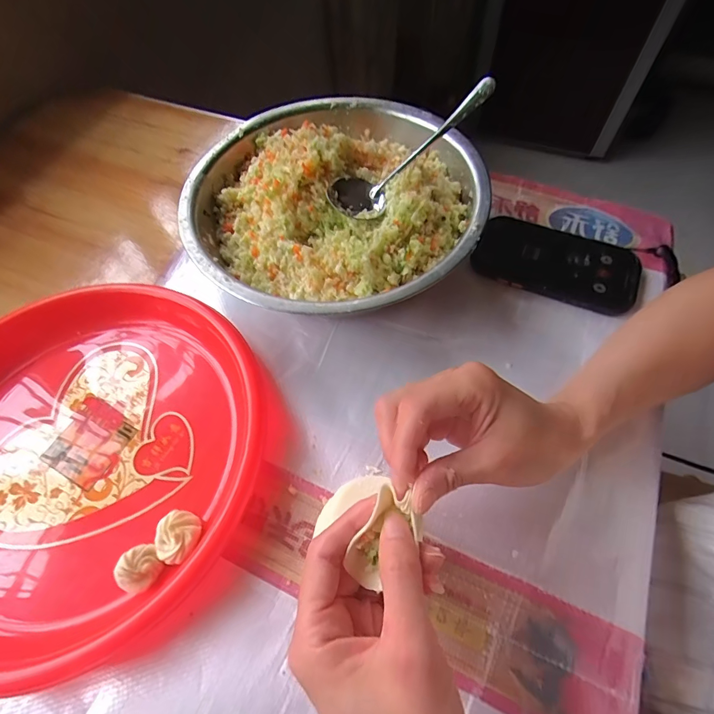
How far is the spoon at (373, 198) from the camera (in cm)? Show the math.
Edge pixels: (329, 202), (496, 86)
Actual size across the view ~ 17.8 cm
Size in the image = sqrt((496 - 329)**2 + (202 - 86)**2) = 203 px
Focal length ~ 400 px
Distance from the camera = focal length * actual size / size in the image = 400 * 17.8 / 203 = 35.1 cm
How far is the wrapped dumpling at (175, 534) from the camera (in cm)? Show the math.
Edge pixels: (178, 509), (178, 564)
Actual size across the view ~ 3.9 cm
Size in the image = 564 - 509 = 55 px
Distance from the camera = focal length * actual size / size in the image = 400 * 3.9 / 55 = 28.4 cm
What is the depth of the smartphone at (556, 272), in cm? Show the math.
Edge pixels: (477, 244), (639, 288)
Actual size across the view ~ 16.6 cm
Size in the image = sqrt((639 - 477)**2 + (288 - 244)**2) = 168 px
Distance from the camera = focal length * actual size / size in the image = 400 * 16.6 / 168 = 39.5 cm
